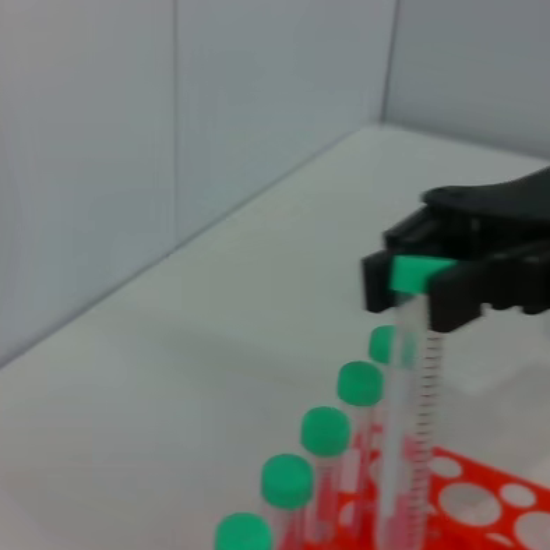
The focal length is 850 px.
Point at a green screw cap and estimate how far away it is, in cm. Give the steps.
Pixel: (243, 542)
Edges: (215, 545), (271, 545)
Size in pixels = 271 - 215 = 56 px
Physical size ≈ 2.0 cm
Depth = focal length * physical size / size in pixels = 850 * 2.0 / 56 = 30.4 cm
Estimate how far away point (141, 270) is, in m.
0.686
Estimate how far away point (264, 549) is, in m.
0.307
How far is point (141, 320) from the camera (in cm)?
62.8
